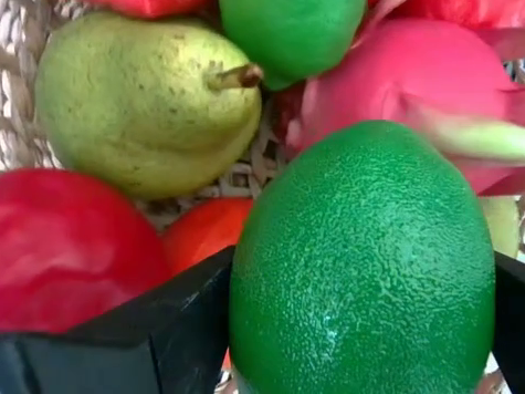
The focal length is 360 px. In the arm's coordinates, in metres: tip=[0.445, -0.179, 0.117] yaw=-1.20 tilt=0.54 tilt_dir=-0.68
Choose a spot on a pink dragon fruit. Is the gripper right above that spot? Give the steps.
Pink dragon fruit: at (427, 79)
Where the gripper would land: (350, 257)
Error right in the picture ≈ 0.029 m
Error up in the picture ≈ 0.056 m
Picture right, in the arm's axes = (cos(yaw), sin(yaw)) = (cos(-1.20), sin(-1.20)) = (0.362, -0.932)
Picture up, in the arm's axes = (-sin(yaw), cos(yaw)) = (0.932, 0.362)
Move = error right × picture right + error up × picture up = 0.029 × (0.362, -0.932) + 0.056 × (0.932, 0.362) = (0.063, -0.007) m
Target = tip + move = (0.445, -0.179) + (0.063, -0.007) = (0.508, -0.186) m
Distance to move = √(0.063² + (-0.007)²) = 0.063 m
Lined up (within 0.02 m)? 0.063 ≥ 0.02, so no
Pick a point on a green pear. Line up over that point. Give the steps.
Green pear: at (144, 101)
Where the gripper would land: (350, 257)
Error right in the picture ≈ -0.055 m
Error up in the picture ≈ 0.047 m
Picture right, in the arm's axes = (cos(yaw), sin(yaw)) = (cos(-1.20), sin(-1.20)) = (0.362, -0.932)
Picture up, in the arm's axes = (-sin(yaw), cos(yaw)) = (0.932, 0.362)
Move = error right × picture right + error up × picture up = -0.055 × (0.362, -0.932) + 0.047 × (0.932, 0.362) = (0.024, 0.068) m
Target = tip + move = (0.445, -0.179) + (0.024, 0.068) = (0.469, -0.111) m
Distance to move = √(0.024² + 0.068²) = 0.072 m
Lined up to begin with (within 0.02 m)? 0.072 ≥ 0.02, so no
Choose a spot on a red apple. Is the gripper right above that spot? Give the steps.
Red apple: at (50, 256)
Where the gripper would land: (350, 257)
Error right in the picture ≈ -0.079 m
Error up in the picture ≈ 0.004 m
Picture right, in the arm's axes = (cos(yaw), sin(yaw)) = (cos(-1.20), sin(-1.20)) = (0.362, -0.932)
Picture up, in the arm's axes = (-sin(yaw), cos(yaw)) = (0.932, 0.362)
Move = error right × picture right + error up × picture up = -0.079 × (0.362, -0.932) + 0.004 × (0.932, 0.362) = (-0.025, 0.075) m
Target = tip + move = (0.445, -0.179) + (-0.025, 0.075) = (0.420, -0.104) m
Distance to move = √((-0.025)² + 0.075²) = 0.079 m
Lined up (within 0.02 m)? 0.079 ≥ 0.02, so no
